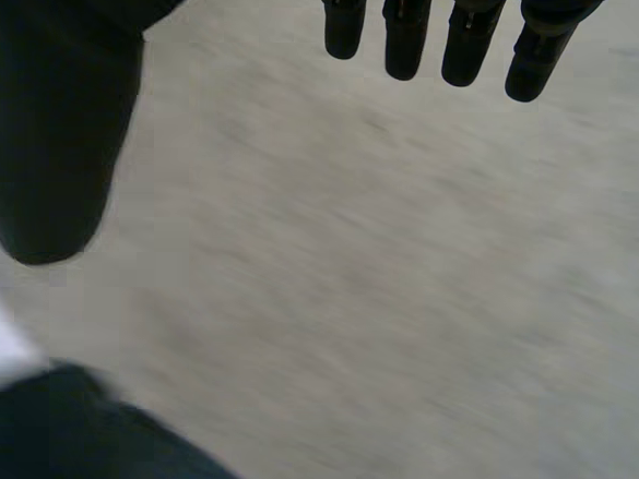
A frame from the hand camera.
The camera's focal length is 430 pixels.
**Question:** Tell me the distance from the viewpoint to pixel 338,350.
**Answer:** Roughly 607 millimetres.

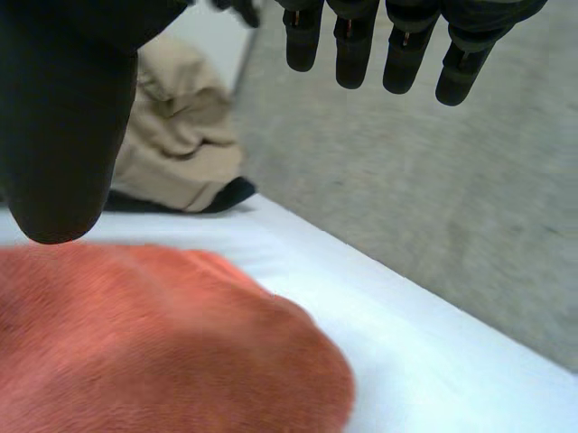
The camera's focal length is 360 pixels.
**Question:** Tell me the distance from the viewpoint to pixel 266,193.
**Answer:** Roughly 819 millimetres.

